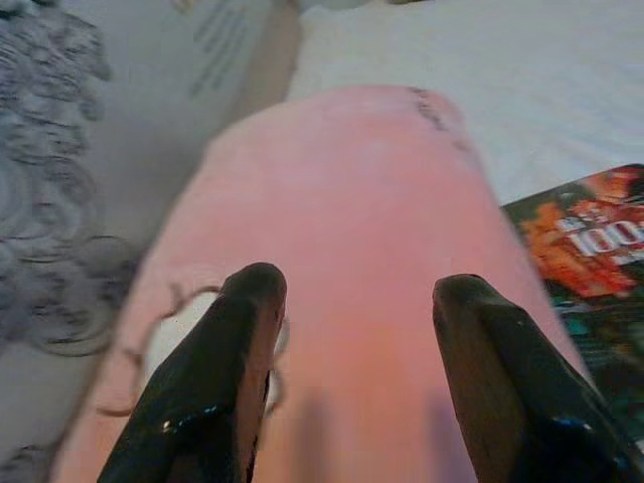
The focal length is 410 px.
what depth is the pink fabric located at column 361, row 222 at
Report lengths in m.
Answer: Depth: 0.221 meters.
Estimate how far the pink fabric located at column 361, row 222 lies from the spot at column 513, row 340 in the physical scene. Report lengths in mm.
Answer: I'd say 155 millimeters.
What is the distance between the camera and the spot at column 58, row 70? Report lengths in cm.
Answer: Looks like 29.7 centimeters.
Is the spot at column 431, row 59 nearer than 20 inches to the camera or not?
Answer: no
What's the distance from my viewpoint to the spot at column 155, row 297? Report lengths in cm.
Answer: Depth: 21.4 centimeters.
